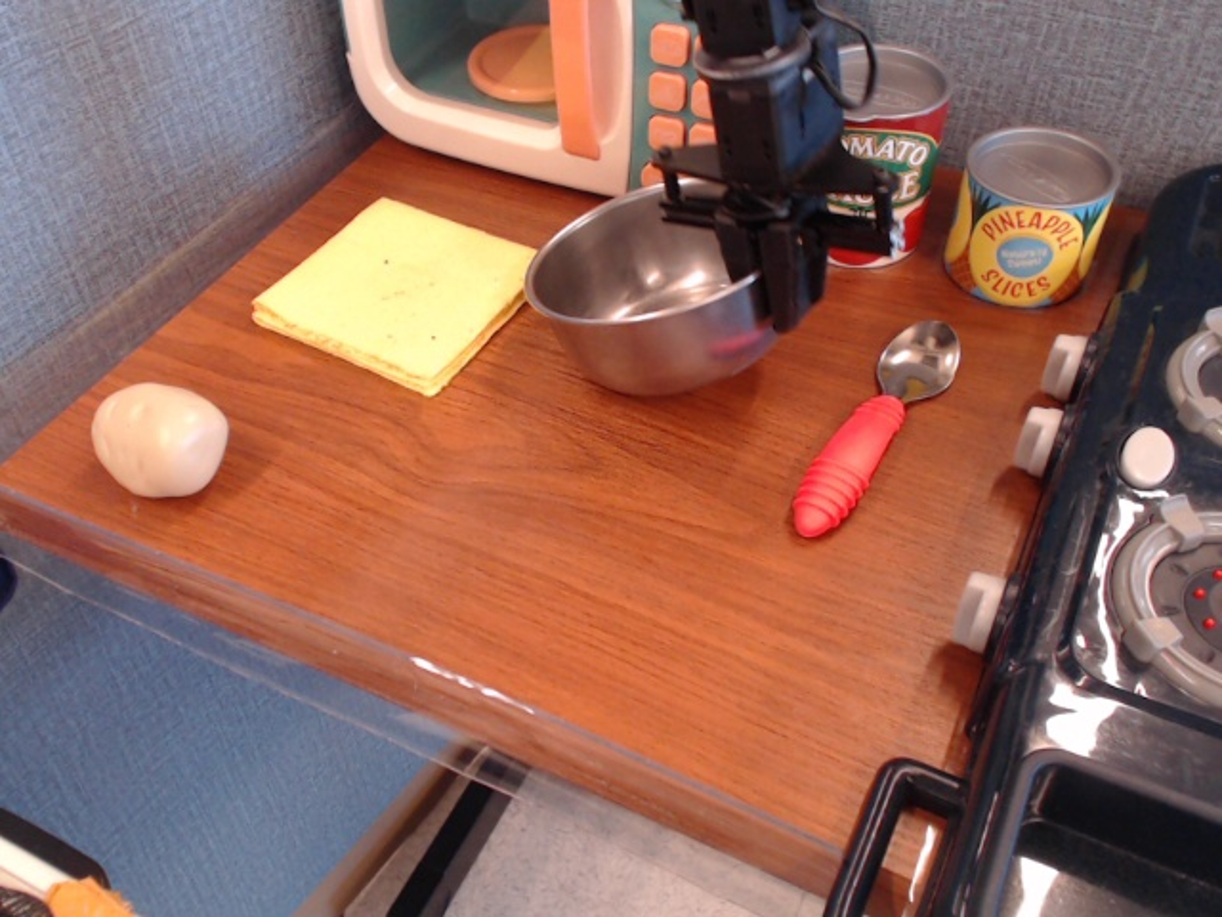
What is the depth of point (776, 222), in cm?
44.0
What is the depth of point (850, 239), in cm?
42.4
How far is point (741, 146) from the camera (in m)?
0.418
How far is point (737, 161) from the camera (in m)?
0.423
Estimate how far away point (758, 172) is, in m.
0.421
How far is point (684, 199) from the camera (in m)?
0.464
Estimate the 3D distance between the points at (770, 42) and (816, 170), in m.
0.053
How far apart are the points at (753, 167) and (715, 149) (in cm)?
3.6
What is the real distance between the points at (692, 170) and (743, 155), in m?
0.028
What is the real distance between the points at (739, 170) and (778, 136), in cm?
2.3
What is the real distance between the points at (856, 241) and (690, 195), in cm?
7.6
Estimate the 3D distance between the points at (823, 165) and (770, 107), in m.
0.036
